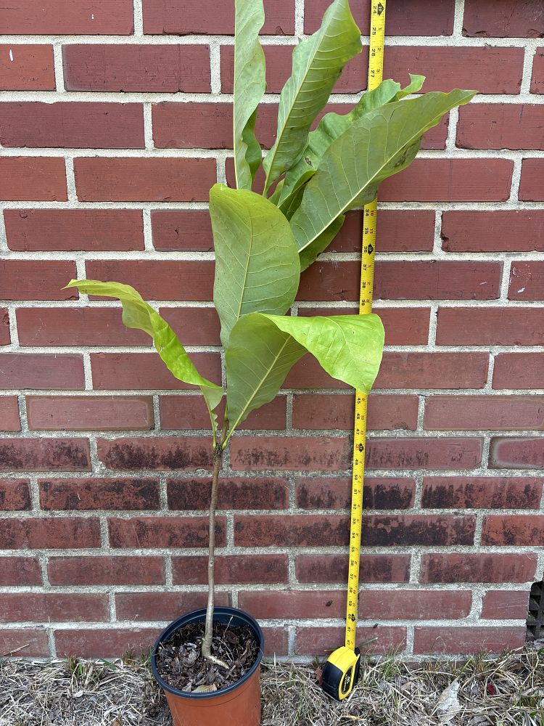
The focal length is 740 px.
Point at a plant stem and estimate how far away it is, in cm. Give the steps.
Location: (211, 552)
Edge pixels: (209, 658), (224, 421)
Span in pixels = √((224 − 209)² + (658 − 421)²) = 237 px
Physical span ≈ 34.9 cm
Depth = focal length × physical span / span in pixels = 740 × 34.9 / 237 = 109.0 cm
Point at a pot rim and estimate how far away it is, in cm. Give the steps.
Location: (199, 618)
Edge pixels: (154, 676), (258, 625)
Span in pixels = √((258 − 154)² + (676 − 625)²) = 116 px
Physical span ≈ 17.9 cm
Depth = focal length × physical span / span in pixels = 740 × 17.9 / 116 = 114.2 cm
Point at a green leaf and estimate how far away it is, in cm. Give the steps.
Location: (367, 160)
Edge pixels: (291, 228), (458, 90)
Span in pixels = √((458 − 291)² + (228 − 90)²) = 217 px
Physical span ≈ 26.8 cm
Depth = focal length × physical span / span in pixels = 740 × 26.8 / 217 = 91.4 cm
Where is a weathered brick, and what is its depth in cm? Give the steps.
Location: (136, 68)
Edge pixels: (64, 67), (209, 68)
Span in pixels = √((209 − 64)² + (68 − 67)²) = 145 px
Physical span ≈ 20.9 cm
Depth = focal length × physical span / span in pixels = 740 × 20.9 / 145 = 106.7 cm
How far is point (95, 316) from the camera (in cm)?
114.8
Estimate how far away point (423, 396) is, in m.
1.181
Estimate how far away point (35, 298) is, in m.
1.143
